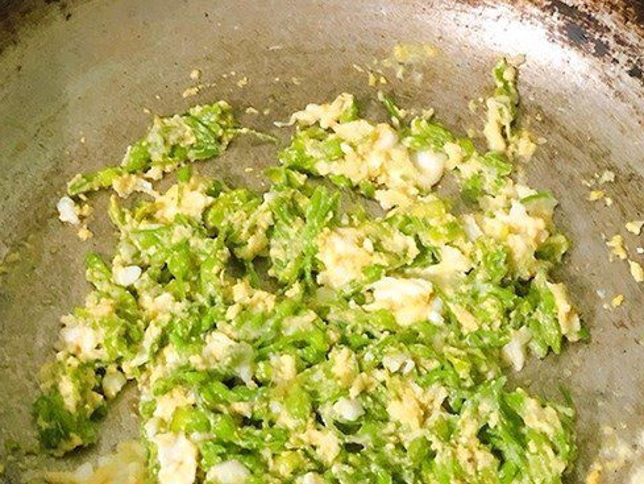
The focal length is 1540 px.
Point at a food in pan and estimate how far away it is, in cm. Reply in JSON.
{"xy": [319, 340], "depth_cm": 47.4}
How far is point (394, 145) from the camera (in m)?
0.515
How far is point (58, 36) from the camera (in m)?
0.505
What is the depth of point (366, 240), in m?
0.496
